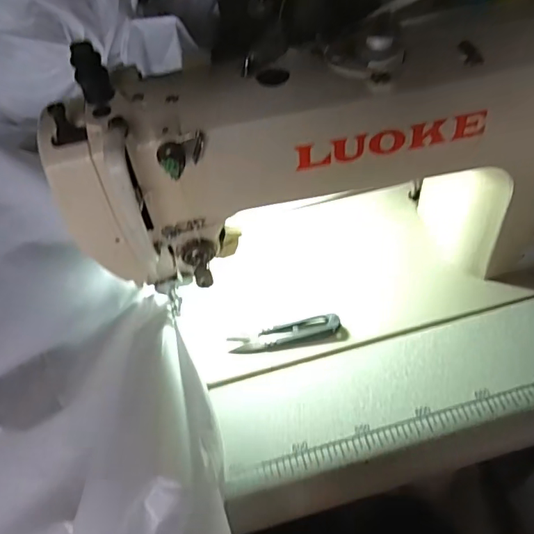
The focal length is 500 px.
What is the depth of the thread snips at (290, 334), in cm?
44.6
